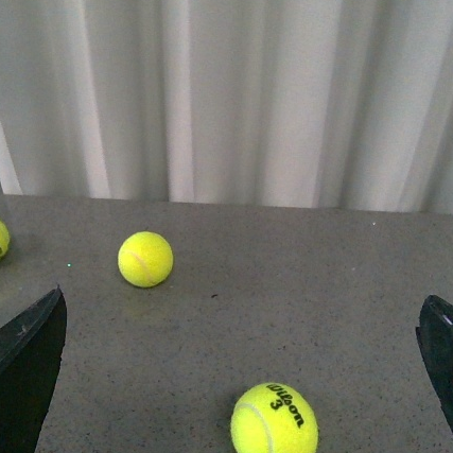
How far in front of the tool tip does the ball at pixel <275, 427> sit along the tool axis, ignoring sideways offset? 4.3 inches.
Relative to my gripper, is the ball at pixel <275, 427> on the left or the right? Right.
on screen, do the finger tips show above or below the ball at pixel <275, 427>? Above.
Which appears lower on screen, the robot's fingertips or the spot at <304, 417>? The spot at <304, 417>.
